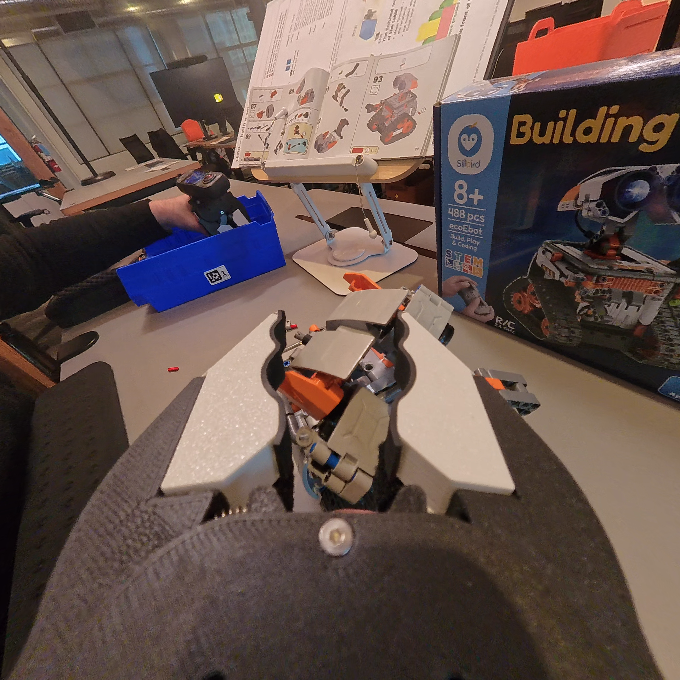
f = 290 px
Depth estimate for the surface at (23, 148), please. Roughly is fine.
335cm.
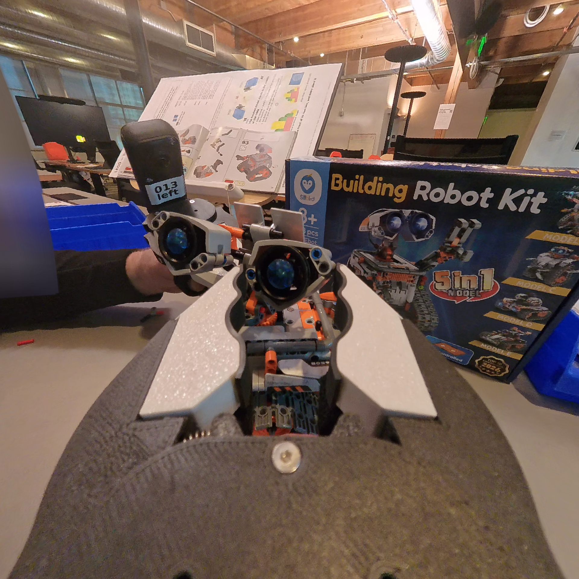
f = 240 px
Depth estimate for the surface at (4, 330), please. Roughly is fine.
34cm.
